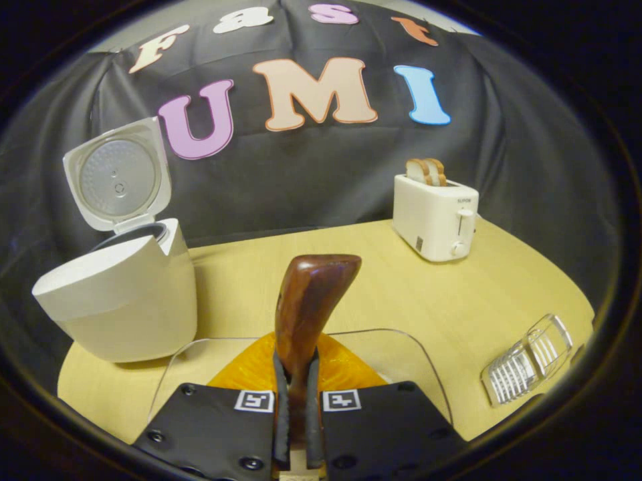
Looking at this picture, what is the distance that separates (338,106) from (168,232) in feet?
2.022

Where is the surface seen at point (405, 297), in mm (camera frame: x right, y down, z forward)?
(149, 111, 340)

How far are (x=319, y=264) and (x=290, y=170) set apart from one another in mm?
619

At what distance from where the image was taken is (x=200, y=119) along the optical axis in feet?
1.646

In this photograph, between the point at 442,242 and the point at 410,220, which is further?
the point at 410,220

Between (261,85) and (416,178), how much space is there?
21.58 inches

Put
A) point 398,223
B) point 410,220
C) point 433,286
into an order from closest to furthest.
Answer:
point 433,286
point 410,220
point 398,223

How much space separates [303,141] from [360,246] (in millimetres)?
393

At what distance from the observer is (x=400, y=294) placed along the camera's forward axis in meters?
0.351

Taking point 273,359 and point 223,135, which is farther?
point 223,135

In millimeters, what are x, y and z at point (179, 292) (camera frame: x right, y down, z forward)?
(-173, 73, 215)

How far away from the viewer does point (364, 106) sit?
0.552m

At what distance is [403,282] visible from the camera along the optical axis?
1.242 feet

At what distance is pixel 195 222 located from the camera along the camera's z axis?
666mm

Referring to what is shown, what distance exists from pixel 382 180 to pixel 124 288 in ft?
2.391

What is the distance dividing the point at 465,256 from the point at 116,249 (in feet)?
2.068

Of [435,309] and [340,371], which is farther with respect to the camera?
[435,309]

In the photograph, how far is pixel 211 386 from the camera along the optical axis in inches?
2.30

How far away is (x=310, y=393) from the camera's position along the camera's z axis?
6.6cm

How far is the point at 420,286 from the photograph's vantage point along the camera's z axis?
362mm

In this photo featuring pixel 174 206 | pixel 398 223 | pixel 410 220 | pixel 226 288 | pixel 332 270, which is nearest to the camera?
pixel 332 270

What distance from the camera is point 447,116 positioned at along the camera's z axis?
22.39 inches

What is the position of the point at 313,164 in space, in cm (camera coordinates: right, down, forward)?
(-1.7, -27.0, 63.2)
